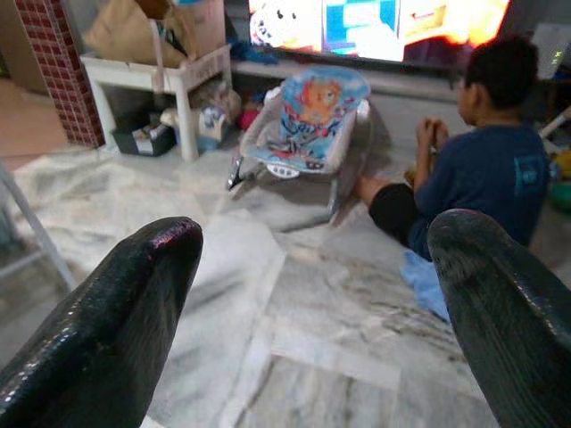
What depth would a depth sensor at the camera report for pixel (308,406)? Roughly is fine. 80 centimetres
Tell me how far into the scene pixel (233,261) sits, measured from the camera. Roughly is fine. 112 centimetres
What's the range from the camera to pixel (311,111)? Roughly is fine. 149 centimetres
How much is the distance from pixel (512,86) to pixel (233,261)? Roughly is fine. 88 centimetres
